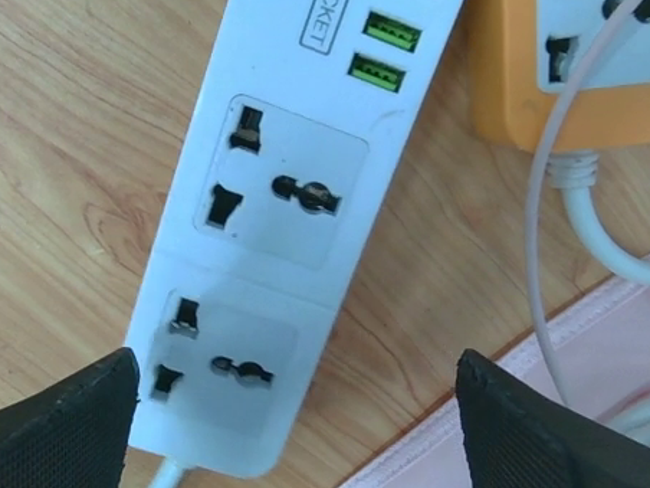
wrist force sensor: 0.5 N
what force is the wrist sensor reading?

0.5 N

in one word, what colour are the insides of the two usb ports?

green

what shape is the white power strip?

it's a long rectangle with rounded corners.

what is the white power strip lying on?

a wood-grain surface

Along the viewing direction, how far away is the white socket strip located at (278, 197)?

148mm.

